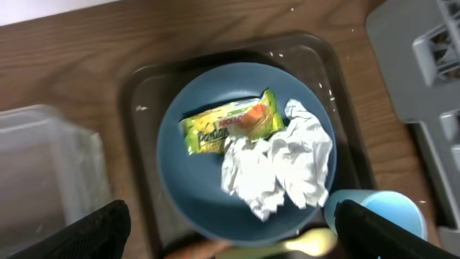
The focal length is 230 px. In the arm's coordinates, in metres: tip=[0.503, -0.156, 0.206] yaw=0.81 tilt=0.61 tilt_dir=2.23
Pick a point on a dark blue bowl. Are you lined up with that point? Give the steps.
Dark blue bowl: at (195, 180)
Spot straight below the gripper: (213, 179)
Gap right in the image: about -0.023 m
Gap up in the image: about -0.002 m
Image right, in the arm's axes = (cos(yaw), sin(yaw)) = (cos(0.81), sin(0.81)) = (0.689, 0.724)
Image up, in the arm's axes = (-sin(yaw), cos(yaw)) = (-0.724, 0.689)
Move = gap right * image right + gap up * image up = -0.023 * (0.689, 0.724) + (-0.002) * (-0.724, 0.689) = (-0.014, -0.018) m
Target = tip + move = (0.503, -0.156) + (-0.014, -0.018) = (0.489, -0.174) m
Distance to move = sqrt((-0.014)^2 + (-0.018)^2) = 0.023 m
Lined up (within 0.02 m)? 0.023 >= 0.02, so no
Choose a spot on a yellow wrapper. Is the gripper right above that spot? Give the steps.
Yellow wrapper: at (230, 124)
Spot straight below the gripper: (213, 179)
Gap right in the image: about 0.019 m
Gap up in the image: about 0.067 m
Image right, in the arm's axes = (cos(yaw), sin(yaw)) = (cos(0.81), sin(0.81)) = (0.689, 0.724)
Image up, in the arm's axes = (-sin(yaw), cos(yaw)) = (-0.724, 0.689)
Move = gap right * image right + gap up * image up = 0.019 * (0.689, 0.724) + 0.067 * (-0.724, 0.689) = (-0.035, 0.060) m
Target = tip + move = (0.503, -0.156) + (-0.035, 0.060) = (0.468, -0.096) m
Distance to move = sqrt((-0.035)^2 + 0.060^2) = 0.069 m
Lined up (within 0.02 m)? 0.069 >= 0.02, so no
